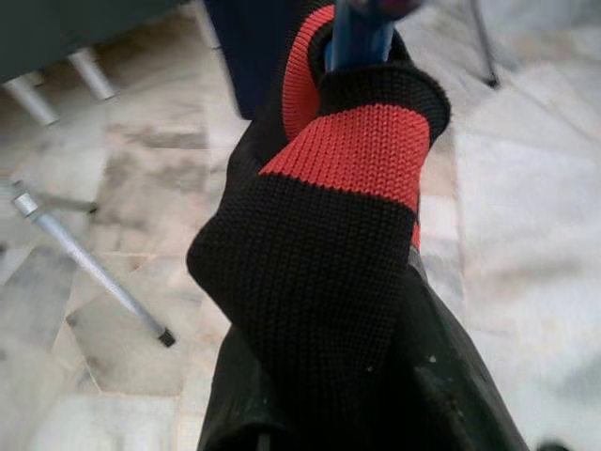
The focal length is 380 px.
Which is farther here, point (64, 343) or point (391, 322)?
point (64, 343)

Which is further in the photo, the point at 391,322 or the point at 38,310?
the point at 38,310

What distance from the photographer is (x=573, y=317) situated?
735 mm

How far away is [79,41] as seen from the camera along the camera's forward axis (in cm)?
98.4

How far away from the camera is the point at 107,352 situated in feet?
2.66

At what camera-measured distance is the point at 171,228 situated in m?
0.93

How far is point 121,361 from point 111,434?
0.14 metres

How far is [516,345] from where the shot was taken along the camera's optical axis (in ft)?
2.36

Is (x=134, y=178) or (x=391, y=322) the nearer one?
(x=391, y=322)

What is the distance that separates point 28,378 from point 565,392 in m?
1.07

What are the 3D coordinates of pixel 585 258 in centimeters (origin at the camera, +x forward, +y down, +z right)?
(79.3, 6.4, 60.0)

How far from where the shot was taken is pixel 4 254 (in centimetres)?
96.2

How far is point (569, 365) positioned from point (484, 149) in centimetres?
52.0

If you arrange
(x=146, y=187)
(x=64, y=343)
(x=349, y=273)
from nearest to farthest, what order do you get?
(x=349, y=273) → (x=64, y=343) → (x=146, y=187)

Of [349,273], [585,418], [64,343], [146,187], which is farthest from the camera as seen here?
[146,187]

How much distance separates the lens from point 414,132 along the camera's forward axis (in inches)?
2.41

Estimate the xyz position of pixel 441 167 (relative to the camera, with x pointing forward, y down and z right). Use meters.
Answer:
(0.938, -0.151, 0.347)

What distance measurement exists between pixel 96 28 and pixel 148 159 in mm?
358

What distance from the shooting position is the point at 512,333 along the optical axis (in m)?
0.73

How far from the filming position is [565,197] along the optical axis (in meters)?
0.86

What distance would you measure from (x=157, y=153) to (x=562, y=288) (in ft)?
3.44

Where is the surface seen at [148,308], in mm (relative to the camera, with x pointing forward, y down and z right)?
(845, 180, -344)

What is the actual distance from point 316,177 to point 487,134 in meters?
1.06
